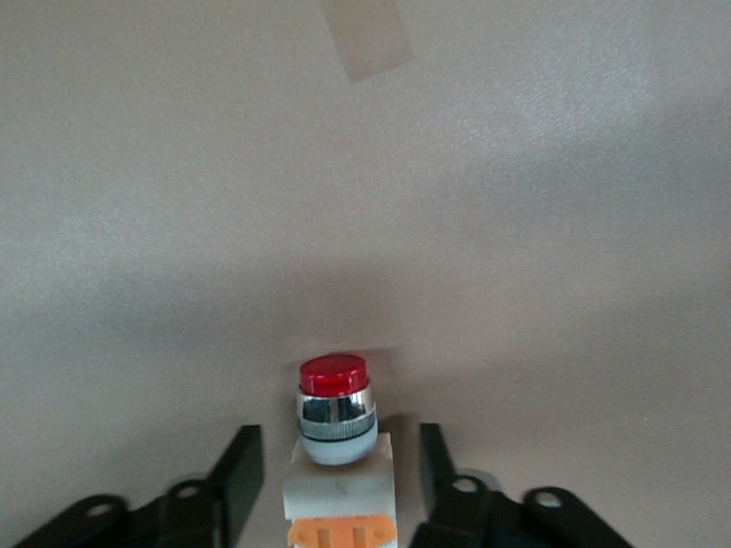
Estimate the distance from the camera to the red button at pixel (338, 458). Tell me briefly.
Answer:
Roughly 0.149 metres from the viewpoint.
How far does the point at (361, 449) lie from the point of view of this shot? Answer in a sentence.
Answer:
It's 0.150 metres away.
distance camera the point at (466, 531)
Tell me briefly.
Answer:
Depth: 0.090 metres.
